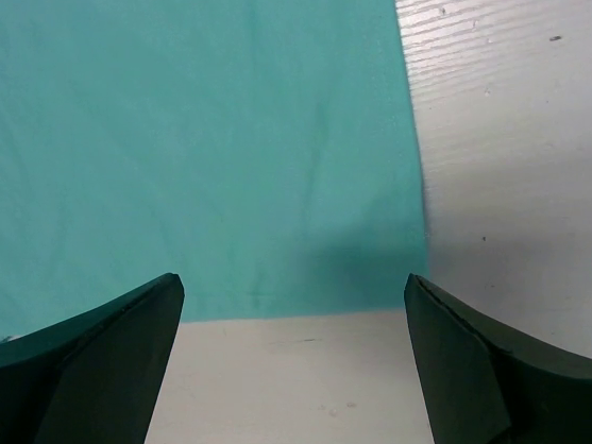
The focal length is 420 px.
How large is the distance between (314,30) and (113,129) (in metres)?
0.142

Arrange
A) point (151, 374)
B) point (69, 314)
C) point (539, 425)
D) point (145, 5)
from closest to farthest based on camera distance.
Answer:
point (539, 425) → point (151, 374) → point (145, 5) → point (69, 314)

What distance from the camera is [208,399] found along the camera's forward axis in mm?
307

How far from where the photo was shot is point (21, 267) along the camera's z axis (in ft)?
1.087

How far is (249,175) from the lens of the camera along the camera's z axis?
0.249 meters

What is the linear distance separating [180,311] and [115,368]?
0.159 ft

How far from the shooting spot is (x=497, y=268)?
21.6 centimetres

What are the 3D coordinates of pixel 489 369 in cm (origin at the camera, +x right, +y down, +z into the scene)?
(3.9, 2.9, 8.0)

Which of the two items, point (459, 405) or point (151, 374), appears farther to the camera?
point (151, 374)

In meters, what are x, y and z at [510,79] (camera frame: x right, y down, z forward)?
(0.101, -0.067, 0.194)

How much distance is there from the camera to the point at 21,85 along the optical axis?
28.4cm

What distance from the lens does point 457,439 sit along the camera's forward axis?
0.317 feet

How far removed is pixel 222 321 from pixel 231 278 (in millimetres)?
34

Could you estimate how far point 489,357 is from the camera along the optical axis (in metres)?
0.080

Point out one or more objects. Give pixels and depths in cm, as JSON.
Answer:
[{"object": "spread t-shirt", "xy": [184, 136], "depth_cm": 25.6}]

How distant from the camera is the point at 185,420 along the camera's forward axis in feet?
1.051

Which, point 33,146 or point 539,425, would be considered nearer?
point 539,425

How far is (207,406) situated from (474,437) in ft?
0.862
